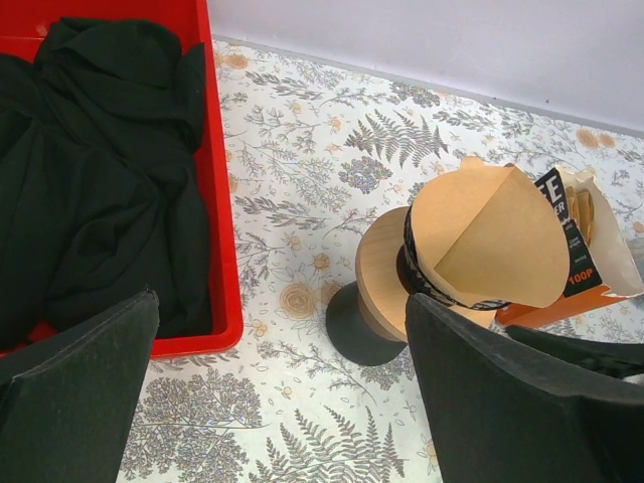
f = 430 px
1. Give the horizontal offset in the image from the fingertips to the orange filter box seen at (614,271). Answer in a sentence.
The left-right offset of the orange filter box with respect to the end effector is 0.328 metres right.
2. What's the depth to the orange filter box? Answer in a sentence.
As far as I can tell, the orange filter box is 0.429 metres from the camera.
